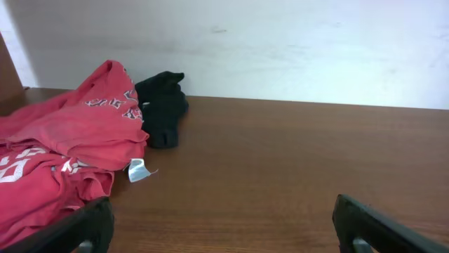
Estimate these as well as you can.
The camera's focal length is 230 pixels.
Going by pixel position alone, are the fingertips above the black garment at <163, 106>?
no
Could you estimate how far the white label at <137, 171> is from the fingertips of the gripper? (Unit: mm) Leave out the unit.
284
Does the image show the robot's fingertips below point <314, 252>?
no
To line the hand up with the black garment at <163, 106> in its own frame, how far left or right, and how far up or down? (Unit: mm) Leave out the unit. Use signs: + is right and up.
[-128, -97]
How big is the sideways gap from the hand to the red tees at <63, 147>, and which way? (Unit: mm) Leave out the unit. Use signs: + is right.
-195
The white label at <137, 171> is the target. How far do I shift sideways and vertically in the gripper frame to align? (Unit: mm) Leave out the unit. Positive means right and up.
[-132, -141]
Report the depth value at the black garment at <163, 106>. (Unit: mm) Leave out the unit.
471
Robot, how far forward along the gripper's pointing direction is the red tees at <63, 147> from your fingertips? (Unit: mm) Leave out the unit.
163
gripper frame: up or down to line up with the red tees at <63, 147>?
down
